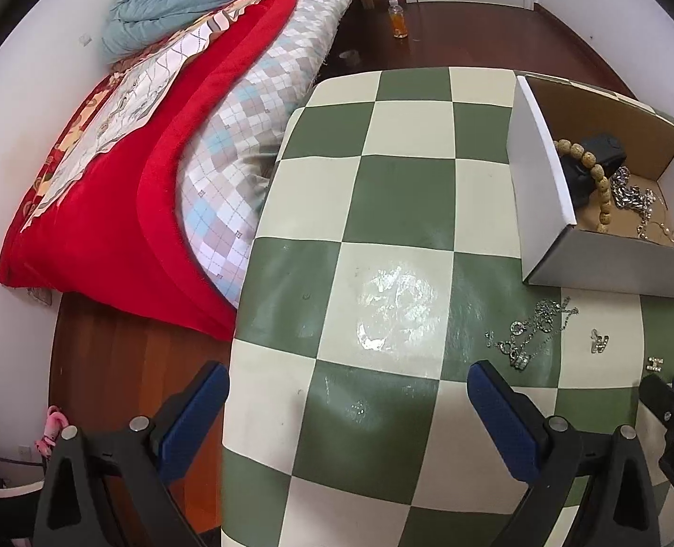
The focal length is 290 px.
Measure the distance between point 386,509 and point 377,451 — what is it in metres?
0.040

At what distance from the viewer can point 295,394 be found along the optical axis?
0.169 metres

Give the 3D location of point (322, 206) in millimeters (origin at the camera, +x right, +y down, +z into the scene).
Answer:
(-11, -51, 215)

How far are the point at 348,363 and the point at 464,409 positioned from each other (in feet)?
0.244

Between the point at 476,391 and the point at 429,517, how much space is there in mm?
98

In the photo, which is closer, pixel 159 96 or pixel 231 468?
pixel 231 468

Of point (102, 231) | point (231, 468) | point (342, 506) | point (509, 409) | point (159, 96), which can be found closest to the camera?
point (509, 409)

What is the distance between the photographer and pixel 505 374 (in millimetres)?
138

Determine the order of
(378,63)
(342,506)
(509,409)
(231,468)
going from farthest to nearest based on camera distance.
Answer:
1. (378,63)
2. (231,468)
3. (342,506)
4. (509,409)

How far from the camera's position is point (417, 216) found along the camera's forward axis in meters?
0.189

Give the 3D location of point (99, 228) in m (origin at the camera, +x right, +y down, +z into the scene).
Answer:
(-0.301, -0.058, 0.272)

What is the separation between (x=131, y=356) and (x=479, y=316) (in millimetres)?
1059

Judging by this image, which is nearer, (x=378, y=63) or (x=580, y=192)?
(x=580, y=192)

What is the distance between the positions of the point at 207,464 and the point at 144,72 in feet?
3.598

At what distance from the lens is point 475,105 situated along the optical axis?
213mm

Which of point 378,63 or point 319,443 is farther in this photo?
point 378,63

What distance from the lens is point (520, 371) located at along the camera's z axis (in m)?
0.135

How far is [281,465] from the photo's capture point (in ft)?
0.503

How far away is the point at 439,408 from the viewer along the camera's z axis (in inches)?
5.62

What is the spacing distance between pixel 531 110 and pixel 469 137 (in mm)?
90

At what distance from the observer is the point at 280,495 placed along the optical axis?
0.476 ft

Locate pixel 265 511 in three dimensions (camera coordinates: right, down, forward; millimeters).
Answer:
(-50, 160, 142)

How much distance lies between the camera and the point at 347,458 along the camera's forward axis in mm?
145
